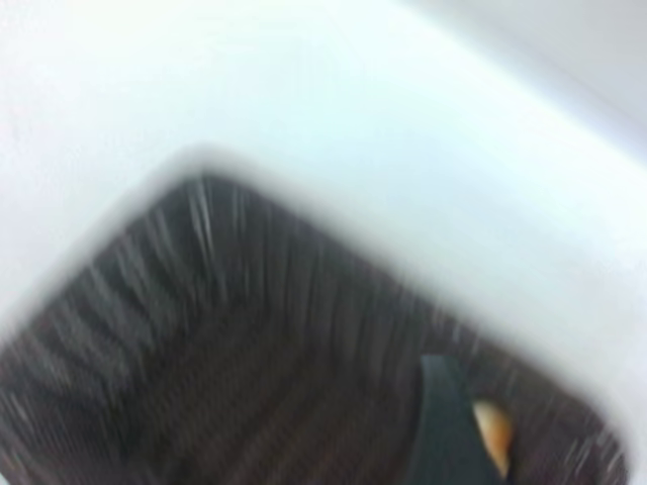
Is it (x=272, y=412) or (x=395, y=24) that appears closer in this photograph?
(x=272, y=412)

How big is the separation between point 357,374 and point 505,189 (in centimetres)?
19.4

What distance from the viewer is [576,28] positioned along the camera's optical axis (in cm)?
52.2

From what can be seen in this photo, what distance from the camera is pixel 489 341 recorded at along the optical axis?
1.126 feet

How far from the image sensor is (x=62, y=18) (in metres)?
0.564

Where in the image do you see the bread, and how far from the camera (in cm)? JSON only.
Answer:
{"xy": [493, 438], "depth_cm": 33.6}

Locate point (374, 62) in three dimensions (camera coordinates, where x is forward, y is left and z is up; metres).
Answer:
(0.540, -0.049, 0.162)

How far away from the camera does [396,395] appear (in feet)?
1.244

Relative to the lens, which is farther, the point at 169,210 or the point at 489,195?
the point at 489,195

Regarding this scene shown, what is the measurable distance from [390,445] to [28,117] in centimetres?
38.2

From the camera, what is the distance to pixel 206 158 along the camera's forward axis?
485mm

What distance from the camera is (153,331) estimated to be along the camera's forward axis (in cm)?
40.0

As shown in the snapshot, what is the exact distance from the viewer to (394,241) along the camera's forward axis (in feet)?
1.482

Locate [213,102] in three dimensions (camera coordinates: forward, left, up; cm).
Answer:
(51.4, 8.7, 12.1)

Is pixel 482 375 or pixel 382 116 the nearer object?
pixel 482 375

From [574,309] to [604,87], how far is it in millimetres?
206

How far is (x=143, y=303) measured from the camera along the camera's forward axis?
15.55 inches

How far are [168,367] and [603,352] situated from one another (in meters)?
0.283
